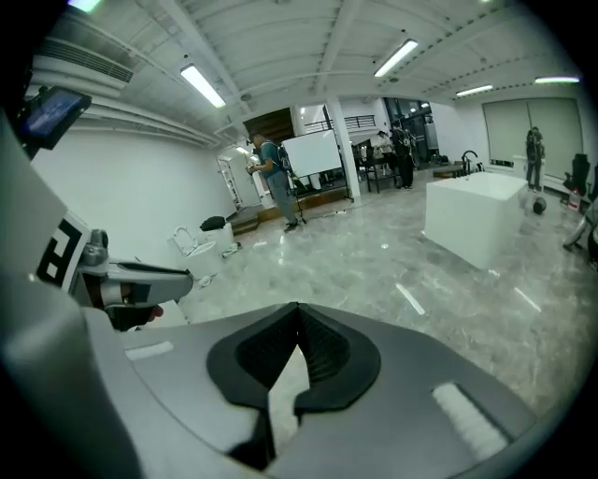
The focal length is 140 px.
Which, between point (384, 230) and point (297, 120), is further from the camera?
point (297, 120)

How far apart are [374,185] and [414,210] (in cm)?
188.6

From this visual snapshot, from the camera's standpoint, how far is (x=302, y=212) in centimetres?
336.0

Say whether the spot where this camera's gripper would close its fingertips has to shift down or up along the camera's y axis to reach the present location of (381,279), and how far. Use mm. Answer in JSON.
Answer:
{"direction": "down", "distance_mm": 304}

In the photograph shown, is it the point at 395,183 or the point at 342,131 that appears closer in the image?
the point at 342,131

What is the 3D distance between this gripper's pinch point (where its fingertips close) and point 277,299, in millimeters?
1129

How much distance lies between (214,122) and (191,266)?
3.292 meters

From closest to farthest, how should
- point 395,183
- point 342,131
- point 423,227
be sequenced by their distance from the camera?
1. point 423,227
2. point 342,131
3. point 395,183

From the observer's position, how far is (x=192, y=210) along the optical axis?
2492 millimetres

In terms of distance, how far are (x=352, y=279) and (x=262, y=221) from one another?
294.4cm

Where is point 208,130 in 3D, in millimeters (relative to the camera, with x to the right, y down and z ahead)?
(-2318, -2617, 2758)

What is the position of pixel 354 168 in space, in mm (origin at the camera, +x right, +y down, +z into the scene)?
(1327, -1559, 3130)

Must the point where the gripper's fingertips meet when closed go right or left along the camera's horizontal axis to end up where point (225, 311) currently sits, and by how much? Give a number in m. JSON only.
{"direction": "left", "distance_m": 0.663}

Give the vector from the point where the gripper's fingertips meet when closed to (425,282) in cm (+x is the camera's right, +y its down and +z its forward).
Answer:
(91.6, 30.0, 68.5)

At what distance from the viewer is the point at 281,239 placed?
221.3cm

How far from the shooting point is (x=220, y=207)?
3606 millimetres

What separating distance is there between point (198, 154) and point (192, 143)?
324 millimetres

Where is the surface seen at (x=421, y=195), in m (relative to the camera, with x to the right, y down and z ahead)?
(2.517, -0.787, 2.330)

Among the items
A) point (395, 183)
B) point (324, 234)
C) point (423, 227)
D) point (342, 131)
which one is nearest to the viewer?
point (423, 227)

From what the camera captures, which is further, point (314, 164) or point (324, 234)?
point (314, 164)

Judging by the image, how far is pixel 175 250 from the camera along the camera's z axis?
4.899ft

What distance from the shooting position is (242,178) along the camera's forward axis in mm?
4645

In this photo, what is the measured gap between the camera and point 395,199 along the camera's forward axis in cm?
246.6

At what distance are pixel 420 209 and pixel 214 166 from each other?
5094 millimetres

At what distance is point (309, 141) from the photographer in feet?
8.904

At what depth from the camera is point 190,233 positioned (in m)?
1.765

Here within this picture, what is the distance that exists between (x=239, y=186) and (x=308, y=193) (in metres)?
2.641
